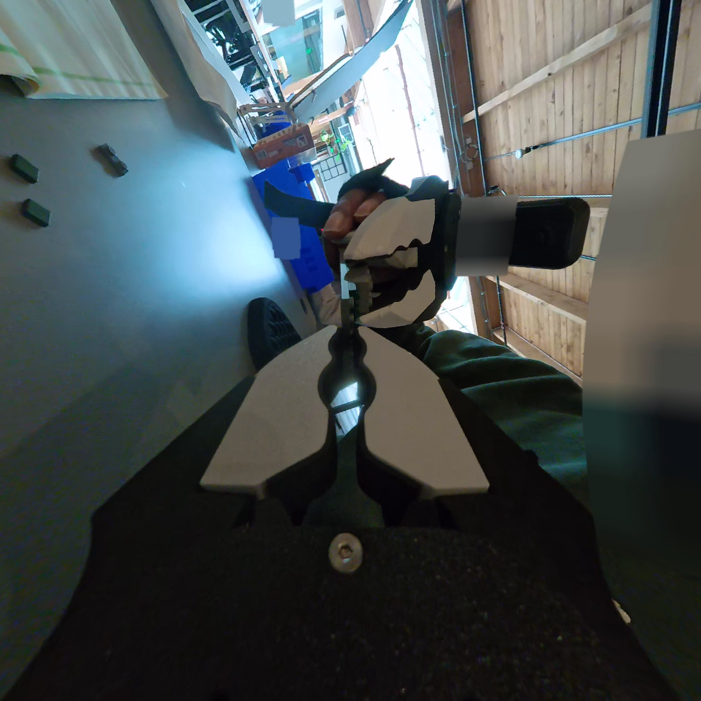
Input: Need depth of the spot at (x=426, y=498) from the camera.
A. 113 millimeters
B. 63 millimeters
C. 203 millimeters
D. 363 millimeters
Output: B. 63 millimeters
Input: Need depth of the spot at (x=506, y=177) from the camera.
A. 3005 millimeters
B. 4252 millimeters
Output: B. 4252 millimeters
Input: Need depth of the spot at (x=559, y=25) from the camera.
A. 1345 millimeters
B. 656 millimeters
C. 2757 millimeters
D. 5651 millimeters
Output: C. 2757 millimeters
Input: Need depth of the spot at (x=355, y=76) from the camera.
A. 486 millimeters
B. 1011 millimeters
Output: B. 1011 millimeters
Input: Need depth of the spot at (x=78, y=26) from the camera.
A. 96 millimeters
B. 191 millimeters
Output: B. 191 millimeters
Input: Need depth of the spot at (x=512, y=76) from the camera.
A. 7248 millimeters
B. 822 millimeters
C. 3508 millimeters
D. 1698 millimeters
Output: C. 3508 millimeters
